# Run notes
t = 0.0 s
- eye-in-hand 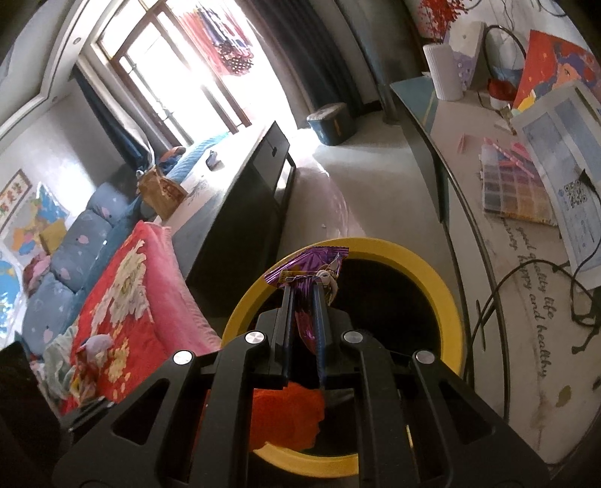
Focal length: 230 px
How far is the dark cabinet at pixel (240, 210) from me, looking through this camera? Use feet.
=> 2.9 feet
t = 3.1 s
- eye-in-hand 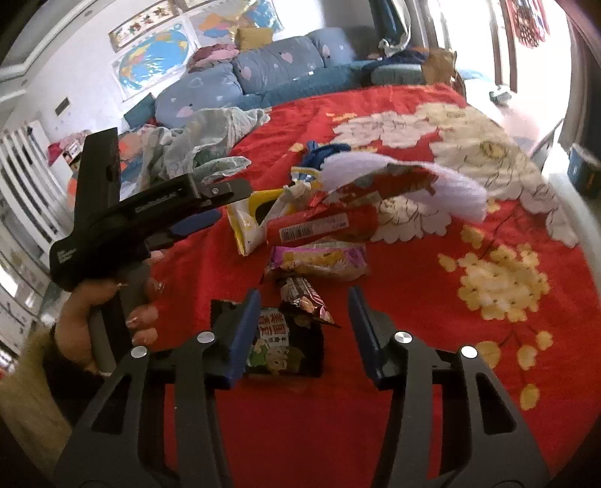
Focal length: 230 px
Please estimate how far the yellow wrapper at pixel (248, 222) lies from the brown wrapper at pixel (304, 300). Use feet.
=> 0.4 feet
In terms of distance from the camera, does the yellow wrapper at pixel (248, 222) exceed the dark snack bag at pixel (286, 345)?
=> Yes
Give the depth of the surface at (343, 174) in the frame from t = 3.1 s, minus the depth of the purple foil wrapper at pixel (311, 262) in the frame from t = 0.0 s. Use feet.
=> 0.1 feet
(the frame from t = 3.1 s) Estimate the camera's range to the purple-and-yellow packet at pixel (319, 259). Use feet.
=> 0.5 feet
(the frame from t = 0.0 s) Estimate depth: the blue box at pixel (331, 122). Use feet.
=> 4.8 feet
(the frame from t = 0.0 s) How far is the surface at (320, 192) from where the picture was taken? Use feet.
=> 4.3 feet
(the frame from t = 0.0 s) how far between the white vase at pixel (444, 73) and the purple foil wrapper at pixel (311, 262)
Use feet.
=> 2.5 feet
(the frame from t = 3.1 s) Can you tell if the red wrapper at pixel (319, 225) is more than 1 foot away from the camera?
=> No
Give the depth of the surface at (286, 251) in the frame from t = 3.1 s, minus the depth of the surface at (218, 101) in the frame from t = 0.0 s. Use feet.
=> -6.0 feet
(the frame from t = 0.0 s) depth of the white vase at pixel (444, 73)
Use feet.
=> 1.6 feet
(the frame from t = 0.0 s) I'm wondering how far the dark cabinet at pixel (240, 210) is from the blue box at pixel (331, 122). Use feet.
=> 3.3 feet
